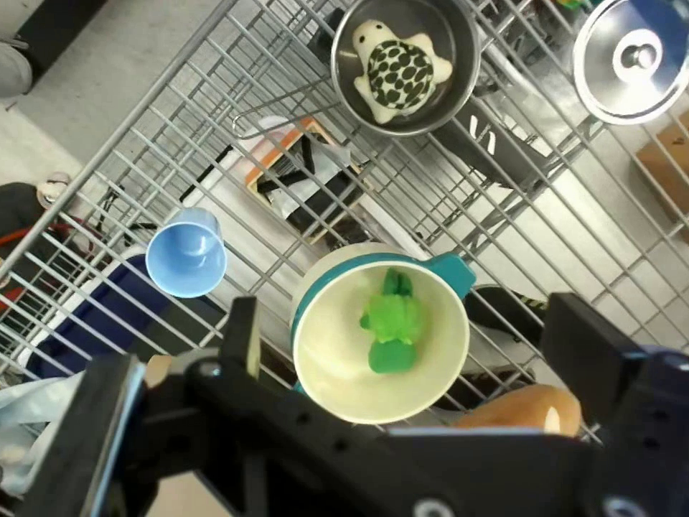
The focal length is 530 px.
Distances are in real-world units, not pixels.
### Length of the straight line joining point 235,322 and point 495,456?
6.9 cm

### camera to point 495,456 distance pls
9.1 cm

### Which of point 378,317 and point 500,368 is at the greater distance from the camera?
point 500,368

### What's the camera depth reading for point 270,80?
96.2 cm

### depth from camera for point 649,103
39.7 cm

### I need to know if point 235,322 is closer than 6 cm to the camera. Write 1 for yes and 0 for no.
0

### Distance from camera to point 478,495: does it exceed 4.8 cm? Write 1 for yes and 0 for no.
1

